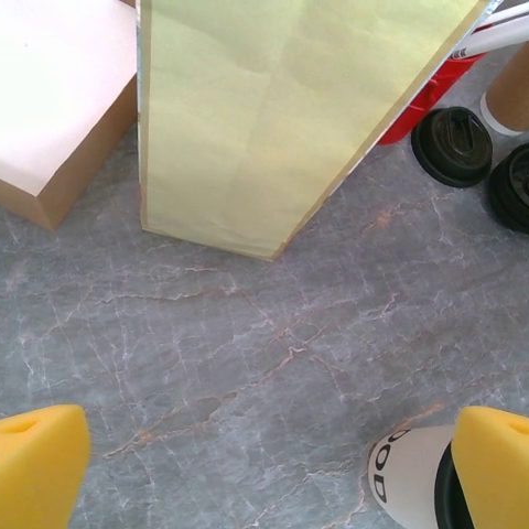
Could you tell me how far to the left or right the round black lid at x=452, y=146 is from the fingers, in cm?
right: 18 centimetres
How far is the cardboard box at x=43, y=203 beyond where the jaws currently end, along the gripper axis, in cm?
20 centimetres
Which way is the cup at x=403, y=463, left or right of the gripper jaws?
right
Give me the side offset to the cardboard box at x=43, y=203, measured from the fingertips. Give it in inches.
left: 6 inches
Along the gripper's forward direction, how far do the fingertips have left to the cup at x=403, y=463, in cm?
12 centimetres
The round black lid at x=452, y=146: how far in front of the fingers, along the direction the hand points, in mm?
369 millimetres
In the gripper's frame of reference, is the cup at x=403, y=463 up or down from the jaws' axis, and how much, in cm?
down: 16 centimetres
